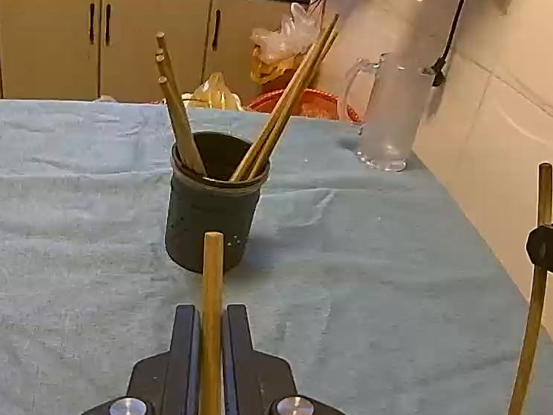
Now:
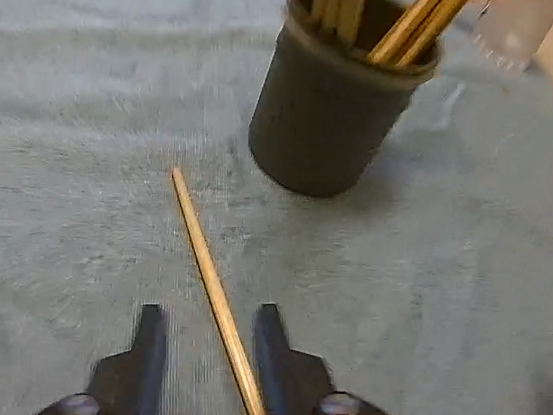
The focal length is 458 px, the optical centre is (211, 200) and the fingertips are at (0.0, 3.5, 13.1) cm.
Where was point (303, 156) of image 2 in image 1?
[193, 248]
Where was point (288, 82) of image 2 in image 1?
[177, 204]
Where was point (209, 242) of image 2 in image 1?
[138, 301]
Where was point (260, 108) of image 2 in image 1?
[168, 222]
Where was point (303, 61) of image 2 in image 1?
[184, 190]
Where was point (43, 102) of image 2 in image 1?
[33, 224]
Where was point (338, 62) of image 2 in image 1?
[203, 187]
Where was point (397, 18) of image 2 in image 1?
[246, 151]
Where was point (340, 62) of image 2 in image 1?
[204, 187]
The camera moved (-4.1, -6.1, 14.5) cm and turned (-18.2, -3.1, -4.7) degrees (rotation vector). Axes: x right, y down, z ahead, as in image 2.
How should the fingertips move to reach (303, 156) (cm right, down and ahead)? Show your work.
Match in image 1: (193, 248)
Lens distortion: small
Corrected for the turn = (193, 248) rotated by (18.2, 3.1, 4.7) degrees = (220, 100)
Shift in x = 220 − 303 = -83 px
Pixels from centre = 220 − 211 = 9 px
Depth = (focal length × move right − pixels from centre × move ahead) ÷ shift = (458 × (-4.1) − 9 × 14.5) ÷ (-83) = (-1877.8 − 130.5) ÷ (-83) = -2008.3 ÷ (-83) = 24.2 cm
Right of the camera = (x − centre x) × depth ÷ focal length = (303 − 211) × 24.2 ÷ 458 = 4.9 cm
Down from the camera = (y − centre y) × depth ÷ focal length = (156 − 200) × 24.2 ÷ 458 = -2.3 cm
From the fingertips = (right, down, depth) − fingertips = (4.9, -2.3, 24.2) − (0.0, 3.5, 13.1) = (4.9, -5.8, 11.1) cm
Would closing now pinch that exact spot? no
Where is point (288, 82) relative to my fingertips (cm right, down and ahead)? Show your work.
Match in image 1: (177, 204)
Lens distortion: small
Corrected for the turn = (177, 204) rotated by (18.2, 3.1, 4.7) degrees = (207, 52)
Shift in x = 207 − 288 = -81 px
Pixels from centre = 207 − 211 = -4 px
Depth = (focal length × move right − pixels from centre × move ahead) ÷ shift = (458 × (-4.1) − (-4) × 14.5) ÷ (-81) = (-1877.8 − (-58)) ÷ (-81) = -1819.8 ÷ (-81) = 22.5 cm
Right of the camera ≈ 3.9 cm
Down from the camera ≈ -6.0 cm
From the fingertips = (right, down, depth) − fingertips = (3.9, -6.0, 22.5) − (0.0, 3.5, 13.1) = (3.9, -9.5, 9.4) cm
Would closing now pinch that exact spot? no
